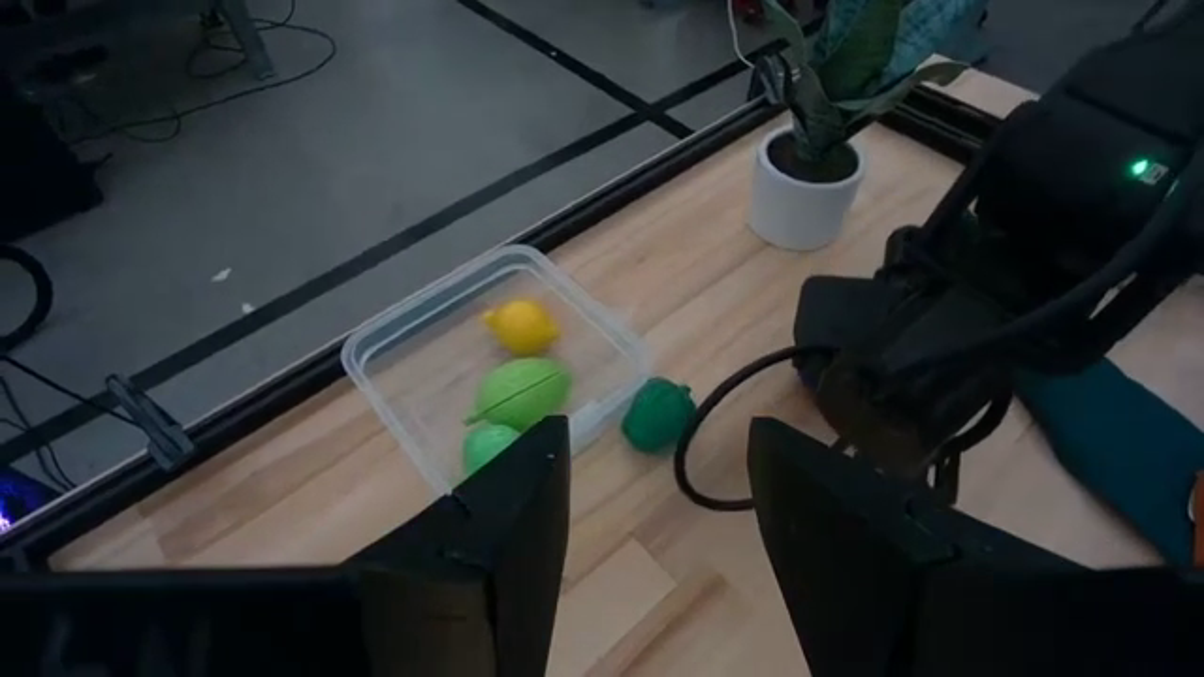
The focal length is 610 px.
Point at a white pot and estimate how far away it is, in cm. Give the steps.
Position in the image: (796, 207)
Endpoints: (753, 177), (848, 207)
Span in the image = √((848 − 753)² + (207 − 177)²) = 100 px
True span ≈ 8.9 cm
Depth = focal length × true span ÷ span in the image = 610 × 8.9 ÷ 100 = 54.3 cm
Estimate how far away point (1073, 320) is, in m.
0.230
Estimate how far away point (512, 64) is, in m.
2.506
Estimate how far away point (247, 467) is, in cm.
44.9
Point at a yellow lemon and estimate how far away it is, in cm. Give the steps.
Position in the image: (520, 320)
Endpoints: (501, 342), (545, 309)
Span in the image = √((545 − 501)² + (342 − 309)²) = 55 px
True span ≈ 4.3 cm
Depth = focal length × true span ÷ span in the image = 610 × 4.3 ÷ 55 = 47.7 cm
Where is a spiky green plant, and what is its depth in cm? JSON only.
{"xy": [855, 64], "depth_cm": 46.0}
